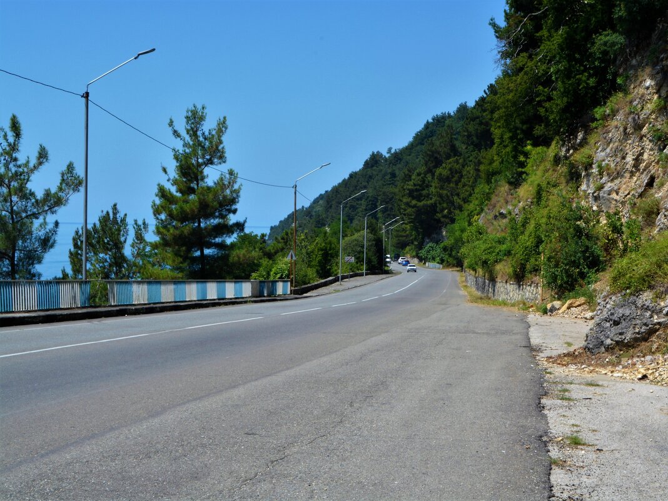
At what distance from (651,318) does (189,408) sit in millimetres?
7527

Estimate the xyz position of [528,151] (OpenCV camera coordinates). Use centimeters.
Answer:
(1310, -668, 3994)

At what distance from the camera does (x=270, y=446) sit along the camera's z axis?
5426 mm

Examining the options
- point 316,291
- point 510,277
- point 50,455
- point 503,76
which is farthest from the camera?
point 316,291

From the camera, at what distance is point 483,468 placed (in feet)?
16.1

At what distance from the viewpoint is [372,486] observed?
450 cm

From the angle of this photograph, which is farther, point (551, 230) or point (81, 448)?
point (551, 230)

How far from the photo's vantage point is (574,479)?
475 cm

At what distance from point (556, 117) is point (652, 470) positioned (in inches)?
1067

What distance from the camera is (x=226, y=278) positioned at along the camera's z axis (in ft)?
183

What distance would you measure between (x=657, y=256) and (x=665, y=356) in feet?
6.77

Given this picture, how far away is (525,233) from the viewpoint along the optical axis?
29.2 meters

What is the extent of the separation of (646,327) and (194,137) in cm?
5364

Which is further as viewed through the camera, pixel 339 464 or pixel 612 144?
pixel 612 144

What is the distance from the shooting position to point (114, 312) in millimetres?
20641

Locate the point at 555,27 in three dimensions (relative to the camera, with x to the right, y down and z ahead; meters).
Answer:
(11.34, -11.45, 30.47)

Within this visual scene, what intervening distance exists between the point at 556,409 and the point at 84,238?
18.2 meters

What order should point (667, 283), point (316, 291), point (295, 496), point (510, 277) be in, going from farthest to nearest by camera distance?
point (316, 291) > point (510, 277) > point (667, 283) > point (295, 496)

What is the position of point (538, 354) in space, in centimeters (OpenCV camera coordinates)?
(423, 214, 1227)

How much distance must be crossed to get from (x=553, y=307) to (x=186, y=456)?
66.0ft

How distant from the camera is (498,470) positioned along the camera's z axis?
4891 mm

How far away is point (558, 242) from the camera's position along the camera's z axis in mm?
24609
